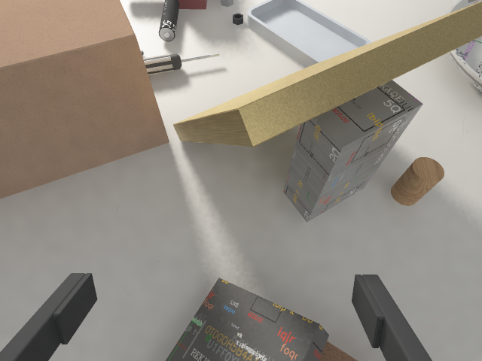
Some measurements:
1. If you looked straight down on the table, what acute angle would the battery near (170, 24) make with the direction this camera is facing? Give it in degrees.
2
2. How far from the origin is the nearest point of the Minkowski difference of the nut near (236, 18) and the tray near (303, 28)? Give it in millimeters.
5
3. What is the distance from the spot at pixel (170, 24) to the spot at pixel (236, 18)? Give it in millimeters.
80
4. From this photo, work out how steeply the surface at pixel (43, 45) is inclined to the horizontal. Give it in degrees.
0
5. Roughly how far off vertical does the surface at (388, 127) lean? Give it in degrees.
1
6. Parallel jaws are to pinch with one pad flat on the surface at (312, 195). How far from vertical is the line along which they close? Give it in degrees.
90
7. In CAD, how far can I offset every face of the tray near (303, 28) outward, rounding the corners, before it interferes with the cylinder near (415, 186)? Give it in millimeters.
130
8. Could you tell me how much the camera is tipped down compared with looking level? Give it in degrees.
59
